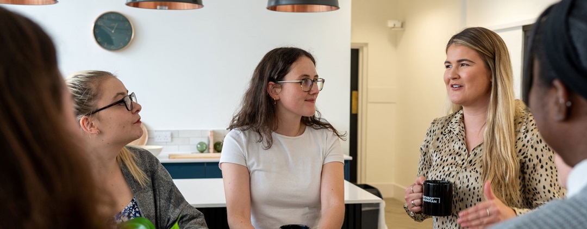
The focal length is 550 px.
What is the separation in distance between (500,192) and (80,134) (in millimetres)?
1365

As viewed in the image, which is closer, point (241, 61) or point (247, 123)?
point (247, 123)

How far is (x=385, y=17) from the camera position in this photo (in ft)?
23.9

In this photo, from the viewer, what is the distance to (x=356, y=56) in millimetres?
7465

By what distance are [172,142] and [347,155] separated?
5.48 feet

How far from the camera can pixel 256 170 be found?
201cm

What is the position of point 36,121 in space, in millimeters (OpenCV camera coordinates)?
(-289, 8, 623)

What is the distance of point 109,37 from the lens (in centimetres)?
514

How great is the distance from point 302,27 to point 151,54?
1.47 m

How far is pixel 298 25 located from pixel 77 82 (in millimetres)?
3746

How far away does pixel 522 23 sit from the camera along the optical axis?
15.7 ft

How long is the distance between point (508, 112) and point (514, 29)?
3492 mm

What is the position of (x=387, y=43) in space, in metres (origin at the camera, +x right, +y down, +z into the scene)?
(1.25, -0.94, 7.36)

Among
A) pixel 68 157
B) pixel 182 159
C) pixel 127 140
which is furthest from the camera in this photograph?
pixel 182 159

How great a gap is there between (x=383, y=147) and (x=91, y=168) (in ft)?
22.8

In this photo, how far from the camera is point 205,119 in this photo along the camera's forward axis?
17.6 feet

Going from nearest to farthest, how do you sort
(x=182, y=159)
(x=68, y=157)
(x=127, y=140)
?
(x=68, y=157)
(x=127, y=140)
(x=182, y=159)

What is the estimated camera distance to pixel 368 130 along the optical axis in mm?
7402

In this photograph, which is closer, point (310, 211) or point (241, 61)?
point (310, 211)

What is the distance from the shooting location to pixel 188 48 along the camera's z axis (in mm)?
5277

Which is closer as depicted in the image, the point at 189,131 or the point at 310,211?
the point at 310,211

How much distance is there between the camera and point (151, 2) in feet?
10.2

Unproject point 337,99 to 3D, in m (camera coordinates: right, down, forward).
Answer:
(0.43, -0.15, 5.51)
